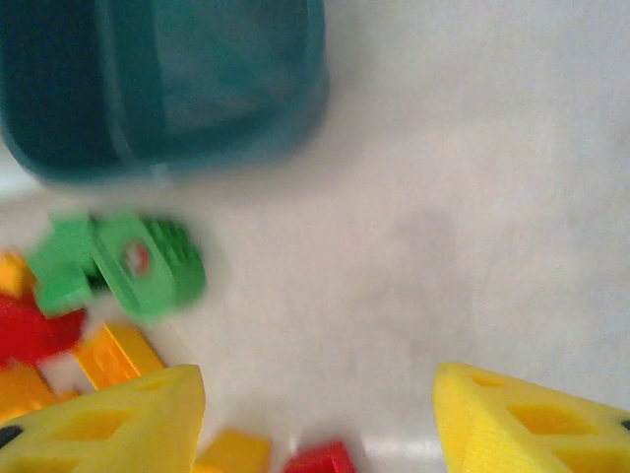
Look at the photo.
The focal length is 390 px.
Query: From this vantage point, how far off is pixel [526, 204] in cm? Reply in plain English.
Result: Around 18.3 cm.
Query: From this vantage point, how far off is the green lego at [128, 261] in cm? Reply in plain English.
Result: Around 20.7 cm.
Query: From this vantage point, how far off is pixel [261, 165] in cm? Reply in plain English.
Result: Around 21.9 cm.
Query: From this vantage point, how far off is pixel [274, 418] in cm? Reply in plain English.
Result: Around 21.9 cm.
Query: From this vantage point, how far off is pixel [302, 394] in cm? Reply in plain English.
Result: Around 21.5 cm.
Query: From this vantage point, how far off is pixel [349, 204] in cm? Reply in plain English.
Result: Around 20.6 cm.
